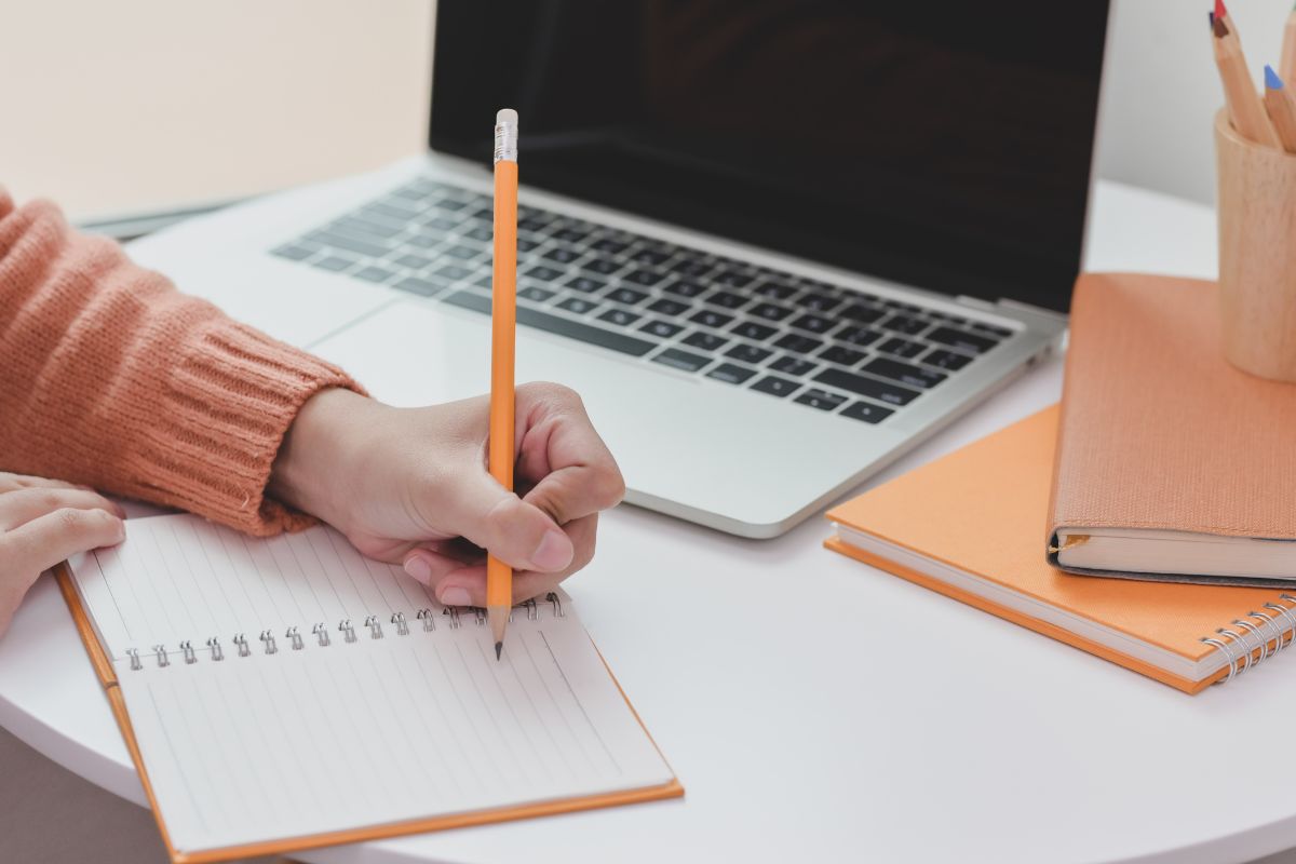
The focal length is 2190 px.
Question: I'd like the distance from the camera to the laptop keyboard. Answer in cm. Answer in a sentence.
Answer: The laptop keyboard appears at a camera distance of 77.7 cm.

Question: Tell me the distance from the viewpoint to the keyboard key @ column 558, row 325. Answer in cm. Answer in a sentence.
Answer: The distance between the lens and the keyboard key @ column 558, row 325 is 75.6 cm.

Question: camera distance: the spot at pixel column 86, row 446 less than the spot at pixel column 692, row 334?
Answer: Yes

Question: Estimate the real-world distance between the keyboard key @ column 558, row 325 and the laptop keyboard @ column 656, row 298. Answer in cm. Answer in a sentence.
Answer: The keyboard key @ column 558, row 325 and the laptop keyboard @ column 656, row 298 sit about 4.1 cm from each other.

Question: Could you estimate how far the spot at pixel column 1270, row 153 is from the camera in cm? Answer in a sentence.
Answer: The estimated depth of the spot at pixel column 1270, row 153 from the camera is 64.0 cm.

